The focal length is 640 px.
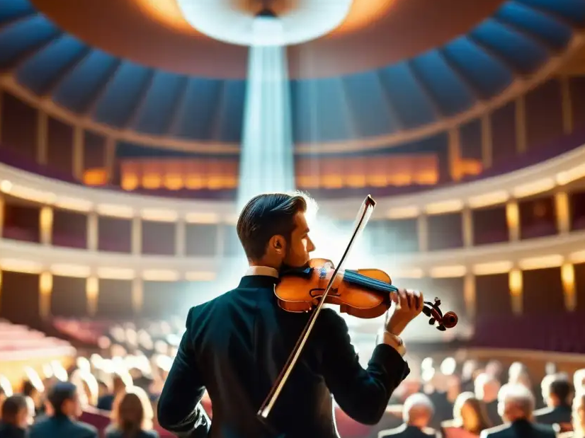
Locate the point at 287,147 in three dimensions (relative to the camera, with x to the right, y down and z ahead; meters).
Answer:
(-0.23, -3.01, 27.14)

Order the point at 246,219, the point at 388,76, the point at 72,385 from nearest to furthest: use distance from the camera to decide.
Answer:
the point at 246,219 → the point at 72,385 → the point at 388,76

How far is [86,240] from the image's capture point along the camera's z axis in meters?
23.3

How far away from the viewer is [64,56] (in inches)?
843

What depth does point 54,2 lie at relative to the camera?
44.5 feet

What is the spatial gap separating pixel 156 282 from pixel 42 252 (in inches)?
242

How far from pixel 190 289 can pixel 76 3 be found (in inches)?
548

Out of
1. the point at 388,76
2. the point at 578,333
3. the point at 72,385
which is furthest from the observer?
the point at 388,76

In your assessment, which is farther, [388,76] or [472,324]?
[388,76]

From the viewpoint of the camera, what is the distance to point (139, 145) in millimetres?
27308

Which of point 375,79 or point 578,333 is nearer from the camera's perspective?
point 578,333

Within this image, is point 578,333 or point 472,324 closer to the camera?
point 578,333

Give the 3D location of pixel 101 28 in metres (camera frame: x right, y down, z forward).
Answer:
(-4.41, -4.40, 14.77)

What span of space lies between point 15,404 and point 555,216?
1989cm

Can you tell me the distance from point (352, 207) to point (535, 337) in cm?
863

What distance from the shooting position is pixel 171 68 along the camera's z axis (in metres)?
17.2

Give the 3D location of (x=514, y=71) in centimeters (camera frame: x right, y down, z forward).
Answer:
(725, -482, 2115)

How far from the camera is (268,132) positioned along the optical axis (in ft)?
91.3

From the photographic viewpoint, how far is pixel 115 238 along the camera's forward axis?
24956 mm

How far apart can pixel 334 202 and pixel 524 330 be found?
28.6ft

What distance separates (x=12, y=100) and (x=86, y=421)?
19.6 m

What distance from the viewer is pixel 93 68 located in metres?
22.8

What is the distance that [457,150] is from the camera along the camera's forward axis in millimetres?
25542
